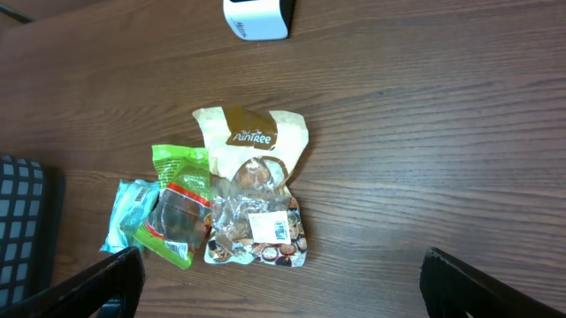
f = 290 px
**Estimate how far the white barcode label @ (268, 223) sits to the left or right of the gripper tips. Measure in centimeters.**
Left 1.6 centimeters

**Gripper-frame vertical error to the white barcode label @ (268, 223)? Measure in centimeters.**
Down 14.8 centimeters

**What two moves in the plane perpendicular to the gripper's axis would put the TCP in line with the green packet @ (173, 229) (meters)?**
Left 0.149 meters, down 0.183 meters

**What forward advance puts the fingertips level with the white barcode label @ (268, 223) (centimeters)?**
21.3 centimeters

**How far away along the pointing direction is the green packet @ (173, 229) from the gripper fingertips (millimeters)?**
246 millimeters

